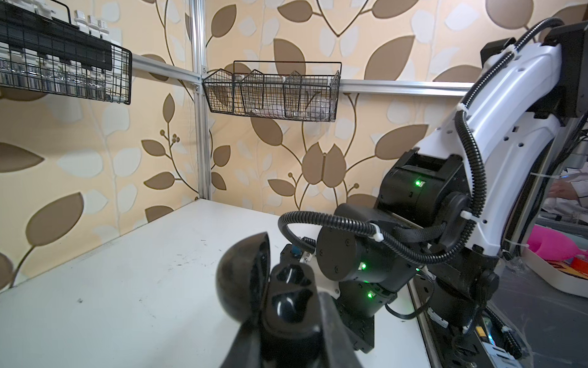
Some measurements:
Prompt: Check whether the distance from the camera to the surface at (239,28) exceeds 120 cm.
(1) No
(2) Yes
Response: 1

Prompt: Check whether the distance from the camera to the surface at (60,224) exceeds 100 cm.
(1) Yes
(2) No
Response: 2

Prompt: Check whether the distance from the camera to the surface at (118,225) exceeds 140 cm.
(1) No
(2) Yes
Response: 1

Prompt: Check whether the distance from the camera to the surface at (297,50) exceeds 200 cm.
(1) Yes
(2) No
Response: 2

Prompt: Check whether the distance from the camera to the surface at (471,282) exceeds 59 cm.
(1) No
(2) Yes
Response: 1

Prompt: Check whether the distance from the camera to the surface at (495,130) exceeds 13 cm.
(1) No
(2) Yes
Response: 2

